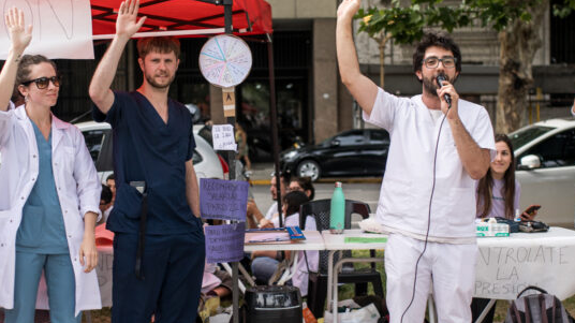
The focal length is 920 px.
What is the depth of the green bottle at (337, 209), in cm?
622.3
